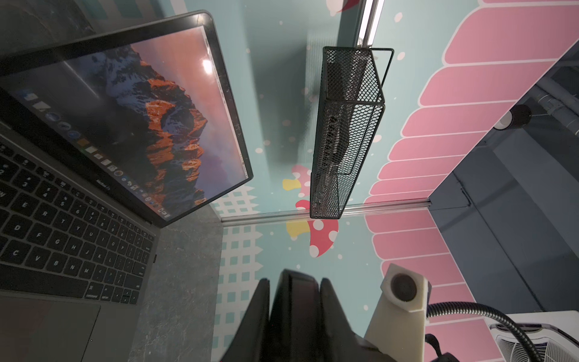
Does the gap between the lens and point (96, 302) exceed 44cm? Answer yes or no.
No.
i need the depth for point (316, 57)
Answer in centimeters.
I'd say 40.5cm.
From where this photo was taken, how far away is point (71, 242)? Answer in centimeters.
About 22.6cm from the camera.
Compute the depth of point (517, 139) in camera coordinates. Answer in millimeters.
Roughly 1943mm from the viewpoint.
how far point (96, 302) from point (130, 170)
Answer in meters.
It's about 0.157m.
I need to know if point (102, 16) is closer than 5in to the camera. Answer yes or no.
No.
